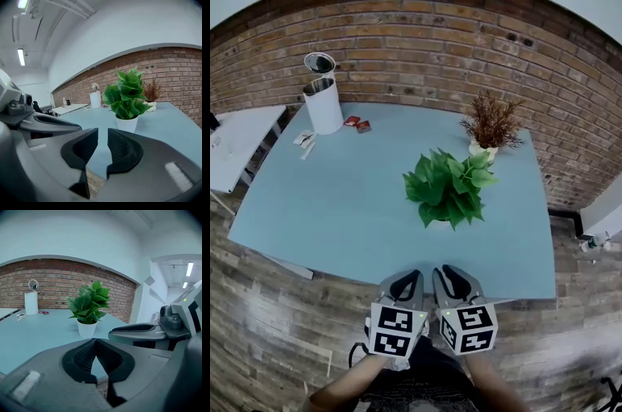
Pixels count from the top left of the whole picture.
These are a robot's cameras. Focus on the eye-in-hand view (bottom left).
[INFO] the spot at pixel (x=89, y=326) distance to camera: 25.9 cm.
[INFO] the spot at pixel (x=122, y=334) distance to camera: 9.7 cm.
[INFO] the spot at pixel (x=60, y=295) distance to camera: 64.7 cm.
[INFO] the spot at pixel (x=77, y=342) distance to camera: 7.8 cm.
